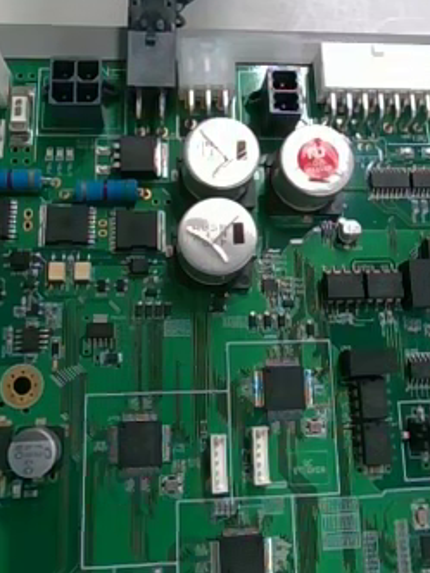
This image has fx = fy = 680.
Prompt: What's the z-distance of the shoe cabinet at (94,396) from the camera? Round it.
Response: I'd need a view that shows the shoe cabinet, and this one doesn't.

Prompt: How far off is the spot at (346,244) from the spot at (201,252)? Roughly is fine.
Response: 41 mm or so.

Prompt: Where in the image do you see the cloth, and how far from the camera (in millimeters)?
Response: I can't find the cloth in this picture.

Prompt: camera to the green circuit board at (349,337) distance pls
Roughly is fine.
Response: 164 mm.

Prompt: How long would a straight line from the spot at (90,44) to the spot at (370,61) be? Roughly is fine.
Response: Close to 73 mm.

